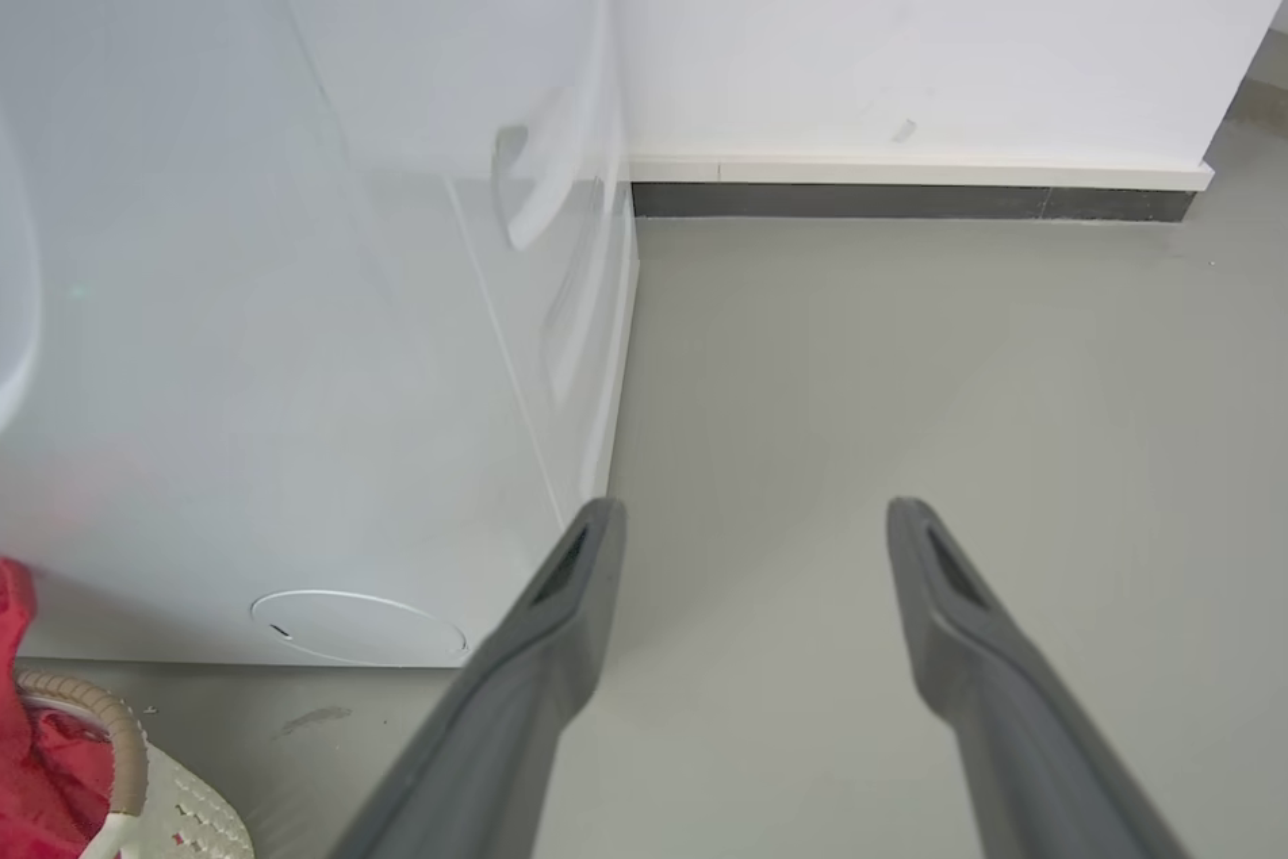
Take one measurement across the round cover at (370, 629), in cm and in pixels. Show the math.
Actual size ≈ 11.9 cm
Edges: (255, 621), (464, 637)
Apparent size = √((464 - 255)² + (637 - 621)²) = 210 px
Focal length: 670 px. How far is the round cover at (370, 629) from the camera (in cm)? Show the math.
Depth = focal length × actual size / apparent size = 670 × 11.9 / 210 = 38.0 cm
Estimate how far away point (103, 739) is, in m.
0.324
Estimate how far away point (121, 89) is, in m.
0.152
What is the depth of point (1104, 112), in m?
0.720
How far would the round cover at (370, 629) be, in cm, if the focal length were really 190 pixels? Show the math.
Depth = focal length × actual size / apparent size = 190 × 11.9 / 210 = 10.8 cm
